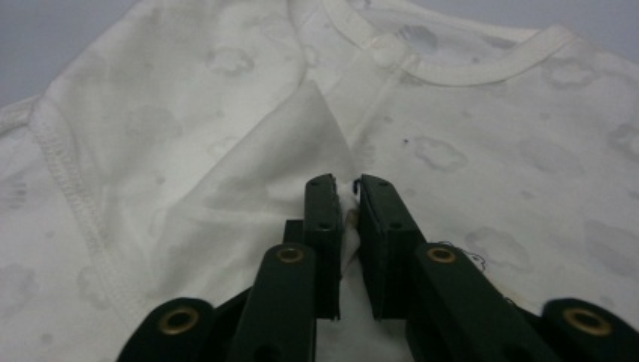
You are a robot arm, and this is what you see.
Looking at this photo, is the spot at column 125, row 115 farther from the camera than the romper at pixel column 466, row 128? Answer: nope
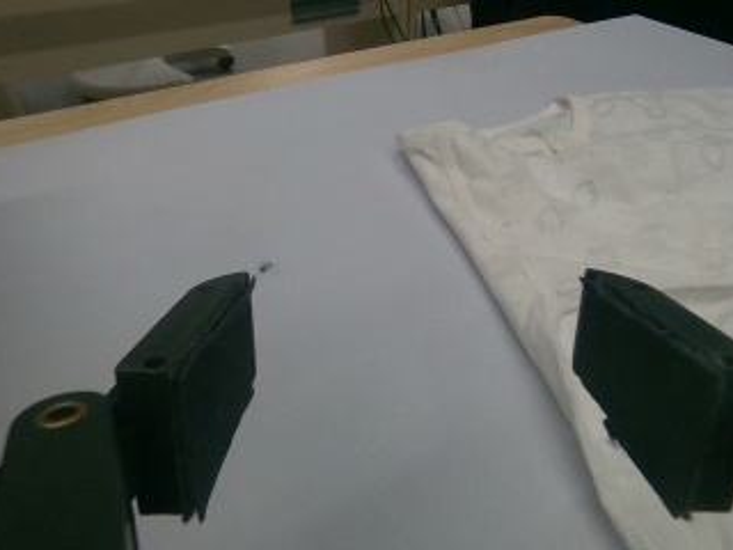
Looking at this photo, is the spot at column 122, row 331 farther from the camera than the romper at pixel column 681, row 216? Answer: nope
